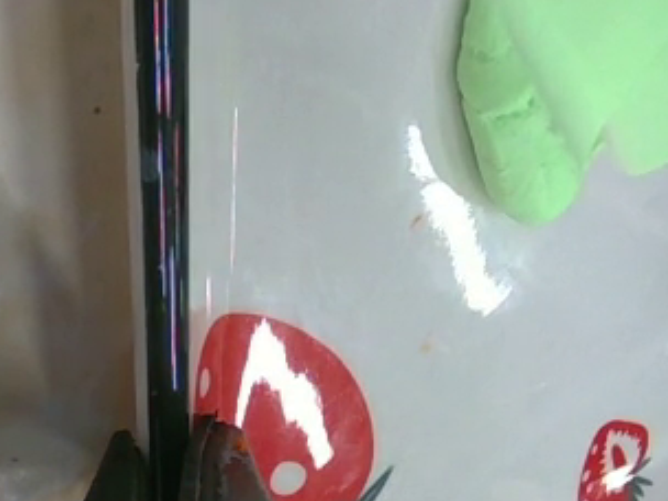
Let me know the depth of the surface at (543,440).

~241 mm

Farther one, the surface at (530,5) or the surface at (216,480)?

The surface at (530,5)

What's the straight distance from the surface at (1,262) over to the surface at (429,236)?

~84 mm

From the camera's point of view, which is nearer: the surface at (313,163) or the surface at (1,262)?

The surface at (1,262)

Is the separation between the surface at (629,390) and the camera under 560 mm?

Yes

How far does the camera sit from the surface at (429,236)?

~178 mm

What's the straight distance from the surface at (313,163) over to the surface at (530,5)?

~48 mm

